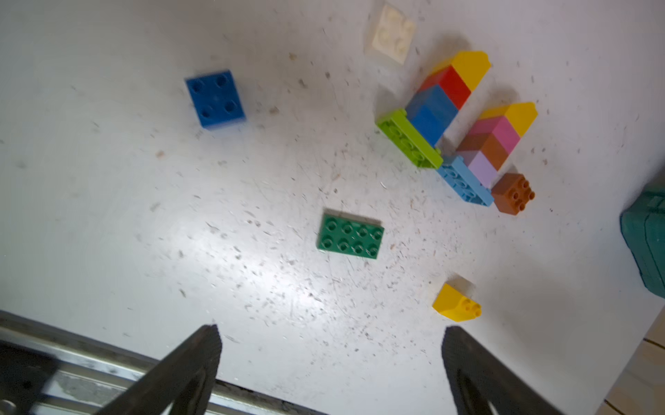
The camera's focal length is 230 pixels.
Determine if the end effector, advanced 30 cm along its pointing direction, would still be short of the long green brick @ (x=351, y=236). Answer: nope
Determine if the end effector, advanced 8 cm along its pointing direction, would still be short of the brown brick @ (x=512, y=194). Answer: yep
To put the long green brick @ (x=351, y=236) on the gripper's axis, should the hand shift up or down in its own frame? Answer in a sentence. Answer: In the end effector's frame, the vertical direction toward the long green brick @ (x=351, y=236) is down.
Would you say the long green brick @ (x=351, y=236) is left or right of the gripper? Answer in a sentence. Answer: Compared with the jaws, the long green brick @ (x=351, y=236) is off to the right.
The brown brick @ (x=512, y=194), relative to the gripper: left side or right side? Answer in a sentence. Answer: The lateral correction needed for the brown brick @ (x=512, y=194) is to the right.
